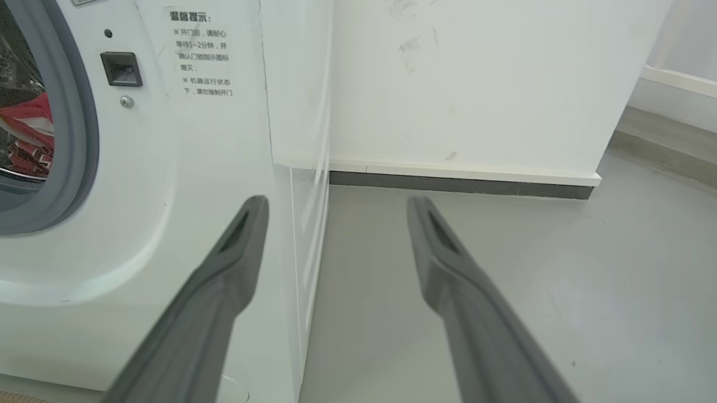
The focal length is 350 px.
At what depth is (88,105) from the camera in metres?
0.23

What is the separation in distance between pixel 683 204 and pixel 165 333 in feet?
4.22

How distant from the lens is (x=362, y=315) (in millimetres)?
641

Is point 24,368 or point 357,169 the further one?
point 357,169

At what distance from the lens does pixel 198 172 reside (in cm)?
23.5

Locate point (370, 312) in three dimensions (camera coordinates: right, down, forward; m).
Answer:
(0.020, 0.198, 0.647)

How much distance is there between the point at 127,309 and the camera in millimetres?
338

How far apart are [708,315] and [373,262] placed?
2.103 ft

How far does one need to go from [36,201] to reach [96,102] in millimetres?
129

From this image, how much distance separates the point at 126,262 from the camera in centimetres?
31.6

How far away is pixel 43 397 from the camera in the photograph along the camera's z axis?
18.23 inches

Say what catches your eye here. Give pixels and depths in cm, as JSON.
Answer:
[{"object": "white wall", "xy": [485, 39], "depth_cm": 73.0}]

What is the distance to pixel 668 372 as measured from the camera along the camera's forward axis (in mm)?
594

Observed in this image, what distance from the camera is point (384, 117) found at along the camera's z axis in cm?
83.5

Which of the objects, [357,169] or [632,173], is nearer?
[357,169]

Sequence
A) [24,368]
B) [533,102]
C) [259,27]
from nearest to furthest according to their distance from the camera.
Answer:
[259,27] < [24,368] < [533,102]

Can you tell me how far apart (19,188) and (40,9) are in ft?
0.87

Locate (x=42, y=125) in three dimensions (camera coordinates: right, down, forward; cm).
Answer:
(-39.0, -9.3, 39.6)
